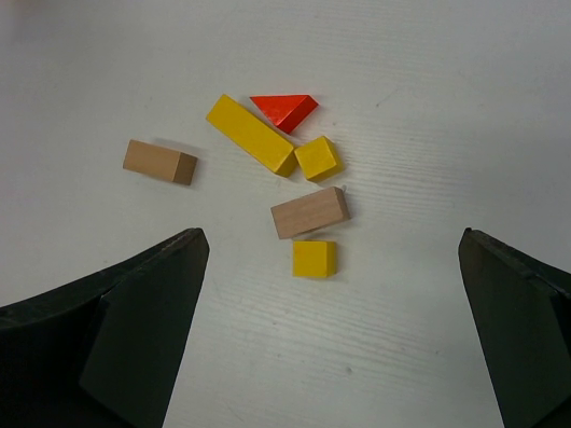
I need the approach-axis distance from the fingertips to the yellow cube.
1) 13 centimeters 2) 8 centimeters 3) 19 centimeters
1
How far would my fingertips travel in a straight line to get to the long yellow block near 251,135?
1) 19 centimeters 2) 12 centimeters 3) 47 centimeters 4) 29 centimeters
1
The red wedge — how far ahead of the fingertips along the approach axis?
1) 16 centimeters 2) 30 centimeters
1
Is the arm lined up on the yellow cube, give or take 4.5 centimeters?
1) No 2) Yes
1
The gripper needs to line up with the red wedge; what side-to-side move does that take?
1) 3 centimeters left 2) 3 centimeters right
1
Should the jaws be shifted right to match up with the separate tan block near 159,162?
1) No 2) Yes
1
